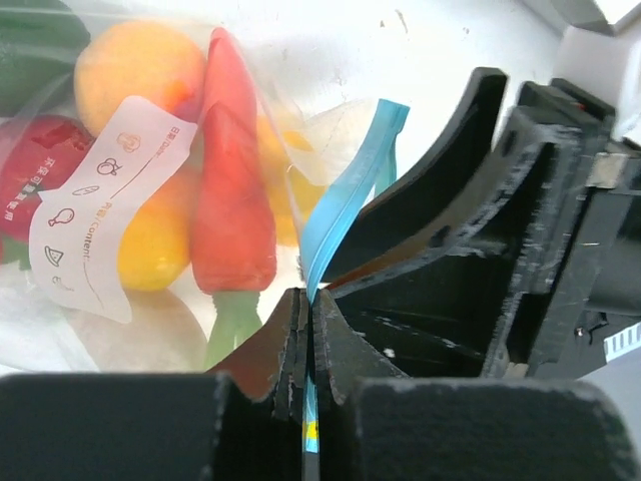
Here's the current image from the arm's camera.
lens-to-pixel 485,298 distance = 14 cm
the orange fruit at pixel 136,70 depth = 24 cm
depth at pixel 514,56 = 36 cm
